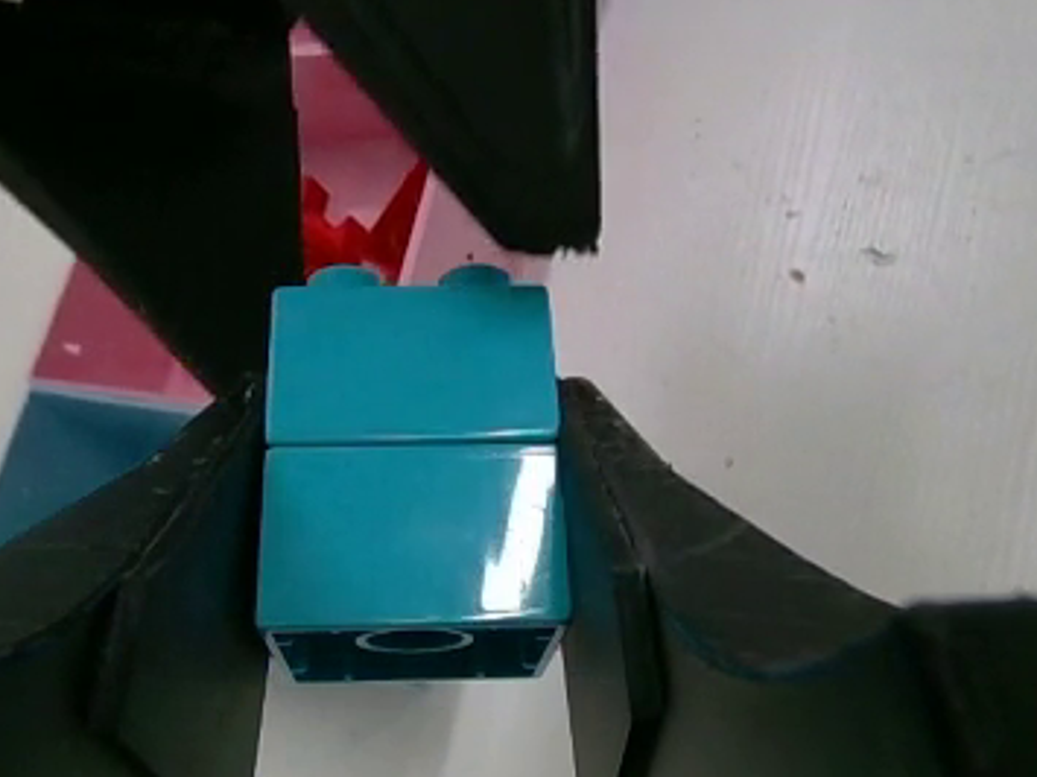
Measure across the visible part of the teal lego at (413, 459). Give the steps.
Actual size ≈ 4.4 cm
Edges: (413, 287), (413, 679)
Apparent size = 679 - 287 = 392 px
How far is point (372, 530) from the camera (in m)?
0.12
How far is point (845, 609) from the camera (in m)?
0.07
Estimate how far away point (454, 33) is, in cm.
11.7
